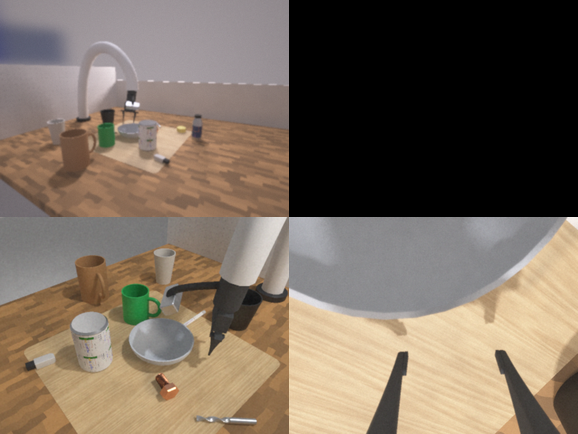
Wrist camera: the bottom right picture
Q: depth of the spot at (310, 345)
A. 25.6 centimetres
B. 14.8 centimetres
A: B
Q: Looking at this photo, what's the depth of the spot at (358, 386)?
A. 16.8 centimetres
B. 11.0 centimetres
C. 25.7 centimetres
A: A
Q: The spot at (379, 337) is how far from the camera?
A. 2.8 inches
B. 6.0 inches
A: B
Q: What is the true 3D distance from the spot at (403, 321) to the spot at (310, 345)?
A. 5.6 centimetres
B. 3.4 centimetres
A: A
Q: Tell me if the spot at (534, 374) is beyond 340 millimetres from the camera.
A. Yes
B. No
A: B
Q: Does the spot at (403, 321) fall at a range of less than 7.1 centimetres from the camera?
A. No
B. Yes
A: A
